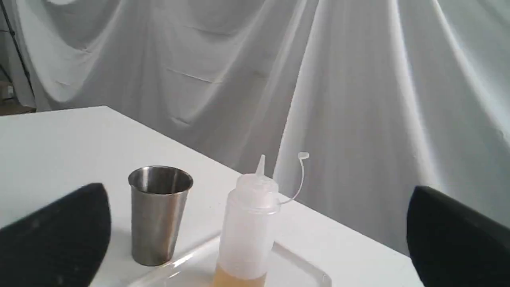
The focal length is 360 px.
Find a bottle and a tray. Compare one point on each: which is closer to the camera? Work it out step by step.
Bottle: pixel (250, 221), depth ≈ 42.8 cm
Tray: pixel (186, 272), depth ≈ 52.4 cm
Compare the depths: 42.8 < 52.4
Answer: bottle
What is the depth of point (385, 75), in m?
1.219
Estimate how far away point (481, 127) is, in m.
1.077
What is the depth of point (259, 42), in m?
1.408
